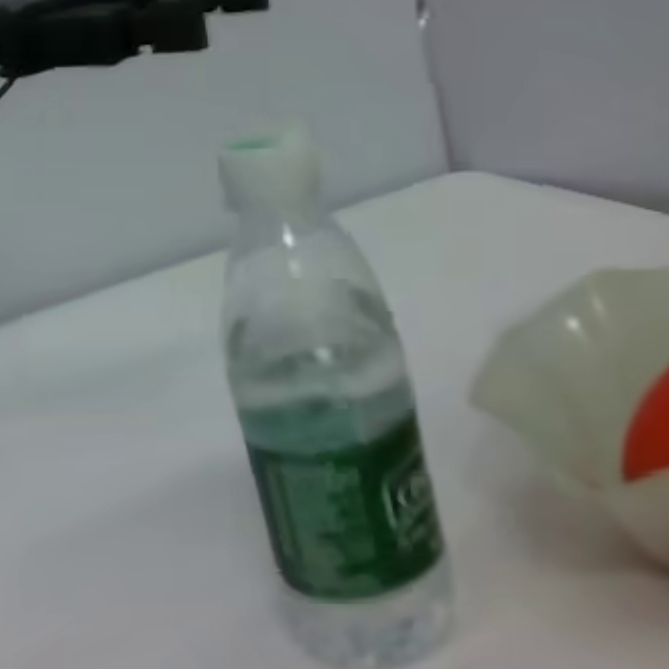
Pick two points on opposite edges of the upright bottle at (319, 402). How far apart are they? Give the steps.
True size ≈ 5.7 cm
Edge pixels: (240, 423), (410, 380)
Apparent size = √((410 − 240)² + (423 − 380)²) = 175 px
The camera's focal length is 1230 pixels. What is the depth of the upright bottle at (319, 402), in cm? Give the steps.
Depth = focal length × true size / apparent size = 1230 × 5.7 / 175 = 40.1 cm
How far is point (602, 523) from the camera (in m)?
0.465
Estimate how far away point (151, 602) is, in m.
0.486
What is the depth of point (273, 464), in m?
0.404
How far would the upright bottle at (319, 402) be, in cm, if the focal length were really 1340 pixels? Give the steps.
Depth = focal length × true size / apparent size = 1340 × 5.7 / 175 = 43.6 cm
